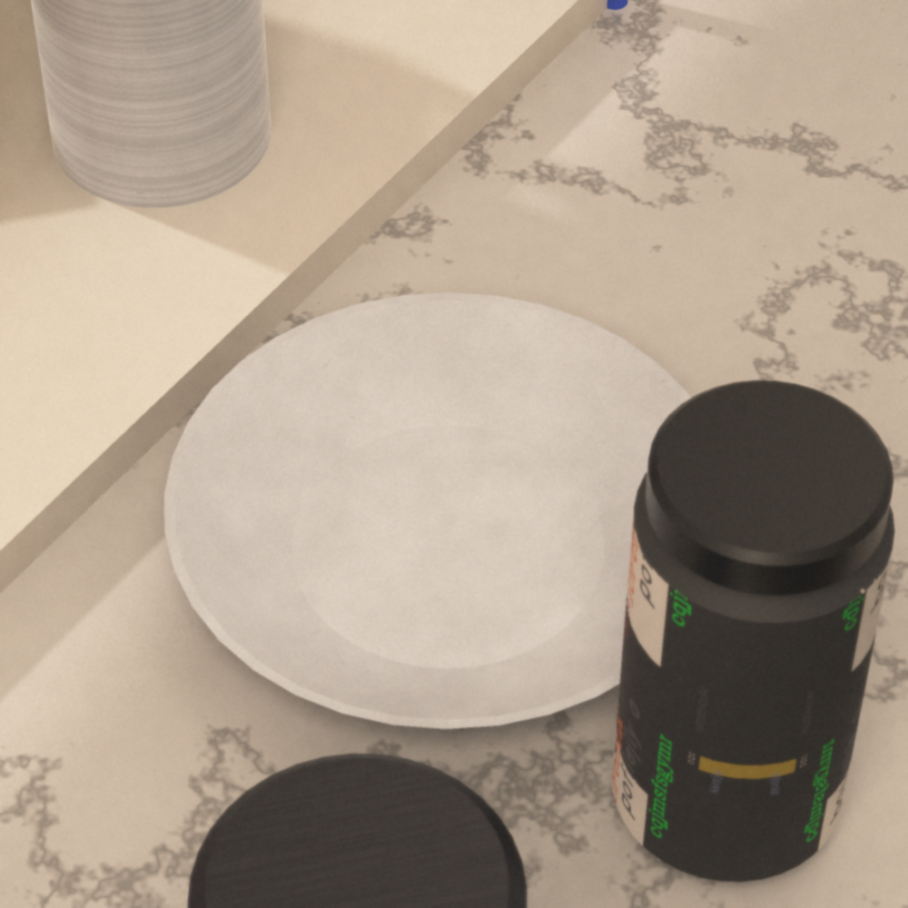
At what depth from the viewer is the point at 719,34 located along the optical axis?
942 mm

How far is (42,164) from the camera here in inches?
34.41

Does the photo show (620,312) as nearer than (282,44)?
Yes

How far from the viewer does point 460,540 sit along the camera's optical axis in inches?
31.02

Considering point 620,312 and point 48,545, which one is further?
point 620,312

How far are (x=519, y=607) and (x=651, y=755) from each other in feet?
0.32

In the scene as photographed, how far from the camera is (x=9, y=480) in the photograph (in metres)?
0.79

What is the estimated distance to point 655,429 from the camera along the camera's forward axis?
0.80 m

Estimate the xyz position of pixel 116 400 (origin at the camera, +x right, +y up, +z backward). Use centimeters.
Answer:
(-10.0, 1.6, -80.7)

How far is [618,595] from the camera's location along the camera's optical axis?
0.77 metres

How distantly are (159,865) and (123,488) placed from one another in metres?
0.13

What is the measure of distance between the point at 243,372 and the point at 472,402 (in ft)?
0.23

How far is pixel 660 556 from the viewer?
2.086 feet

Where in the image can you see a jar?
(749, 626)

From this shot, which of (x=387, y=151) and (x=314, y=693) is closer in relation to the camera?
(x=314, y=693)

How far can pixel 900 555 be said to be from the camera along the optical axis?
2.591ft

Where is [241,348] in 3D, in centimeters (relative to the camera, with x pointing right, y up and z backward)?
(-6.6, 3.3, -83.6)

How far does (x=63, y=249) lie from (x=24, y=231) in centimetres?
1.5
